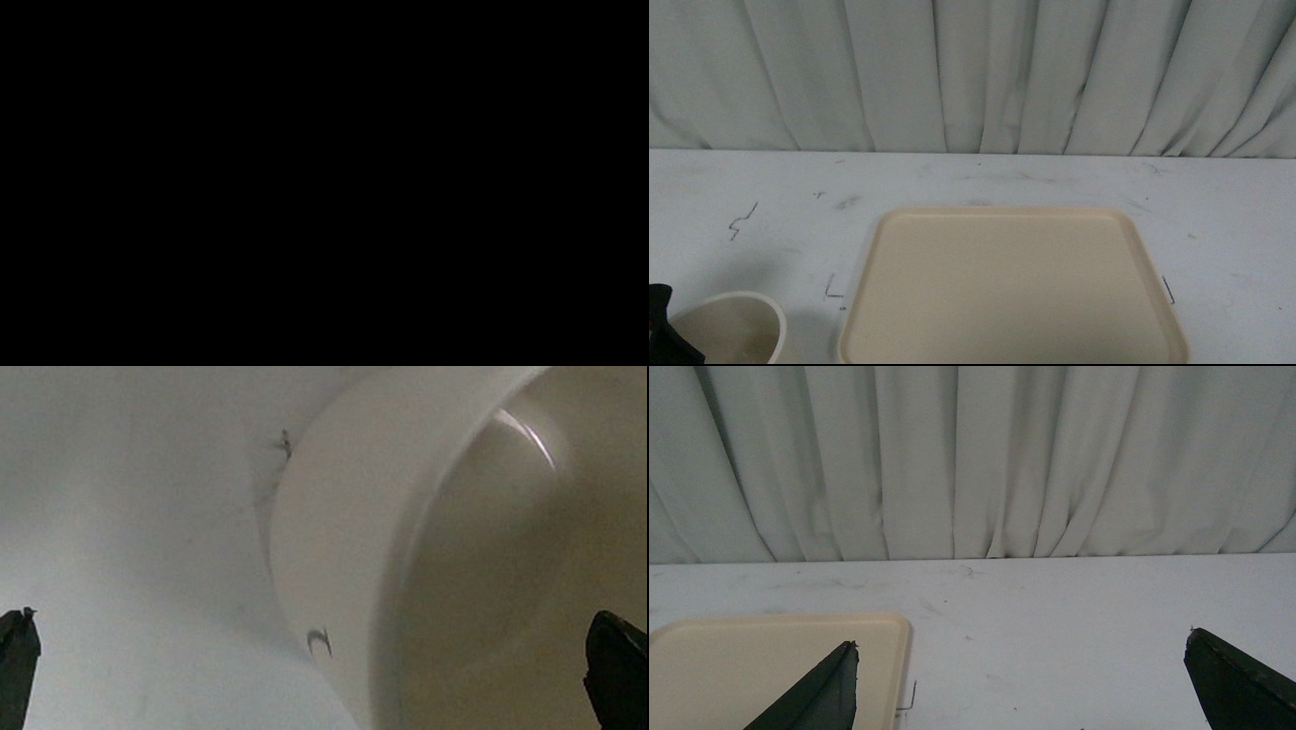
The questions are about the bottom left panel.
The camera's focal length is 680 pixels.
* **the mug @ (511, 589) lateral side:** right
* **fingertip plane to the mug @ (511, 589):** 5.9 centimeters
